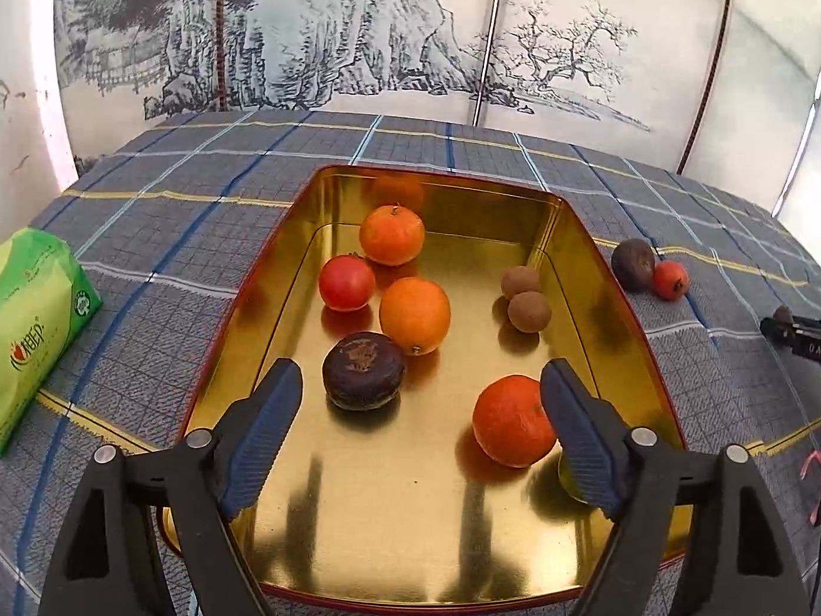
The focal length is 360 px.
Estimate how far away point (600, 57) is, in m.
0.546
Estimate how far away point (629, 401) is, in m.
0.141
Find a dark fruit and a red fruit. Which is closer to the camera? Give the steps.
Dark fruit: at (363, 372), depth ≈ 14.4 cm
Red fruit: at (347, 279), depth ≈ 18.4 cm
Depths: 14.4 < 18.4
Answer: dark fruit
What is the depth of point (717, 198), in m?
0.512
